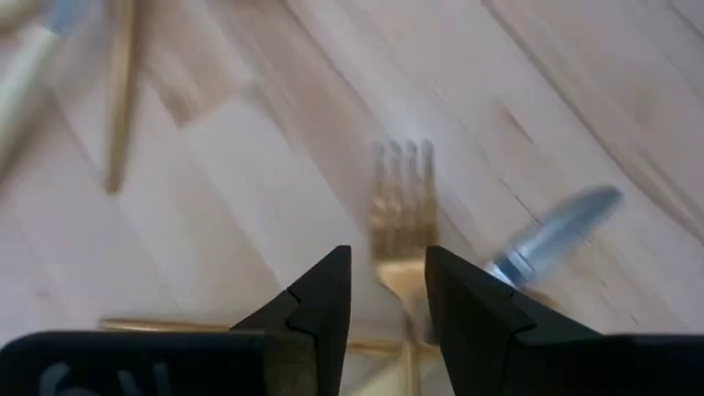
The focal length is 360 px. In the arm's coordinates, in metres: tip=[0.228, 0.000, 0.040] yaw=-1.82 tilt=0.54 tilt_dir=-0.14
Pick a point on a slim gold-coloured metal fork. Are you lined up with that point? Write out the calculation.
Slim gold-coloured metal fork: pixel (400, 215)
Spot straight below the gripper: (388, 260)
Offset right in the picture ≈ 0.006 m
Offset up in the picture ≈ 0.020 m
Picture right, in the arm's axes = (cos(yaw), sin(yaw)) = (cos(-1.82), sin(-1.82)) = (-0.247, -0.969)
Picture up, in the arm's axes = (-sin(yaw), cos(yaw)) = (0.969, -0.247)
Move = offset right · picture right + offset up · picture up = 0.006 · (-0.247, -0.969) + 0.020 · (0.969, -0.247) = (0.018, -0.011) m
Goal = tip + move = (0.228, 0.000) + (0.018, -0.011) = (0.246, -0.011) m
Distance to move = √(0.018² + (-0.011)²) = 0.021 m
Lined up (within 0.02 m)? 0.021 ≥ 0.02, so no
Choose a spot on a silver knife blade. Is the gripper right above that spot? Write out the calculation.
Silver knife blade: pixel (550, 233)
Spot straight below the gripper: (388, 260)
Offset right in the picture ≈ 0.072 m
Offset up in the picture ≈ 0.011 m
Picture right, in the arm's axes = (cos(yaw), sin(yaw)) = (cos(-1.82), sin(-1.82)) = (-0.247, -0.969)
Picture up, in the arm's axes = (-sin(yaw), cos(yaw)) = (0.969, -0.247)
Move = offset right · picture right + offset up · picture up = 0.072 · (-0.247, -0.969) + 0.011 · (0.969, -0.247) = (-0.007, -0.072) m
Goal = tip + move = (0.228, 0.000) + (-0.007, -0.072) = (0.221, -0.072) m
Distance to move = √((-0.007)² + (-0.072)²) = 0.072 m
Lined up (within 0.02 m)? 0.072 ≥ 0.02, so no
